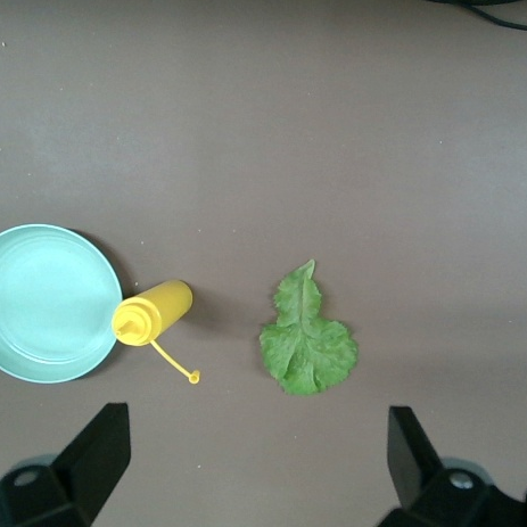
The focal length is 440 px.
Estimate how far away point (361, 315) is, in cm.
55.9
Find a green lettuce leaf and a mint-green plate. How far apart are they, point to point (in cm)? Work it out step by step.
Green lettuce leaf: pixel (307, 345), depth: about 55.3 cm
Mint-green plate: pixel (38, 303), depth: about 55.5 cm
Gap in the image plane: about 34.6 cm
Depth gap = 55.5 - 55.3 = 0.2 cm
Straight-line distance = sqrt(gap in the image plane^2 + depth gap^2) = sqrt(34.6^2 + 0.2^2) = 34.6 cm
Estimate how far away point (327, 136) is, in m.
0.538
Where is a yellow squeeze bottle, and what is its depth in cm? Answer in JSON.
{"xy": [153, 312], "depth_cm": 41.9}
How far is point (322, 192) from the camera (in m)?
0.545
